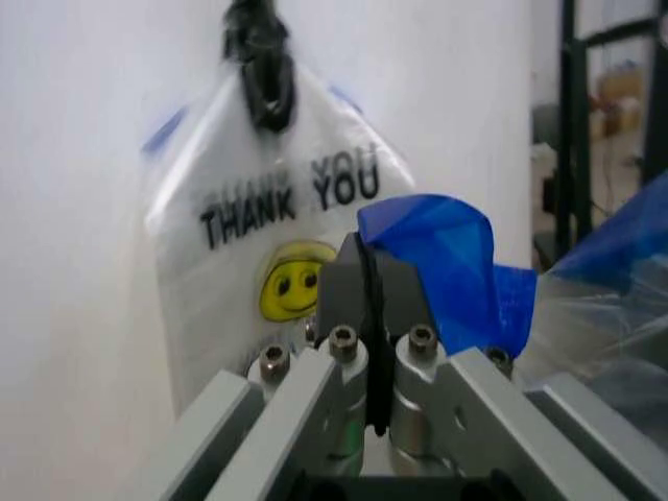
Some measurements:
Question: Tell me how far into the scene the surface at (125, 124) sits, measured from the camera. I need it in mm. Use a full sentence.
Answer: In camera coordinates, the surface at (125, 124) has a depth of 359 millimetres.

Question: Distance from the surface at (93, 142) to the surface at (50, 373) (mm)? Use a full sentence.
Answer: Measured in 3D, the distance from the surface at (50, 373) to the surface at (93, 142) is 187 millimetres.

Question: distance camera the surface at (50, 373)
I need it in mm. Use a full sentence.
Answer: The depth of the surface at (50, 373) is 355 millimetres.

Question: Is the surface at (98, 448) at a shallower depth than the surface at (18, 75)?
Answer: no

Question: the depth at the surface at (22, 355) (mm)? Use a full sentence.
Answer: The range from the camera to the surface at (22, 355) is 343 millimetres.

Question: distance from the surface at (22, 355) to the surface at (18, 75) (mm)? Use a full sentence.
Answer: The segment joining the surface at (22, 355) and the surface at (18, 75) has a length of 205 millimetres.

